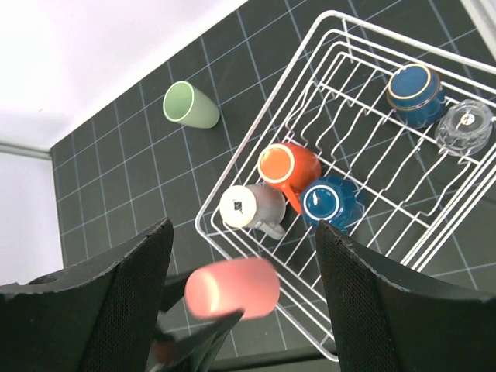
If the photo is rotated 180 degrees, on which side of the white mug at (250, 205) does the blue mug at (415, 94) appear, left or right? left
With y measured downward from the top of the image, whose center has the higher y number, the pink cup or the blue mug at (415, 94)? the pink cup
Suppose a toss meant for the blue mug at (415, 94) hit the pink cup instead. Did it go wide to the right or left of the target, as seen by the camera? left
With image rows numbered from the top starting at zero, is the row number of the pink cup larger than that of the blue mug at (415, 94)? yes
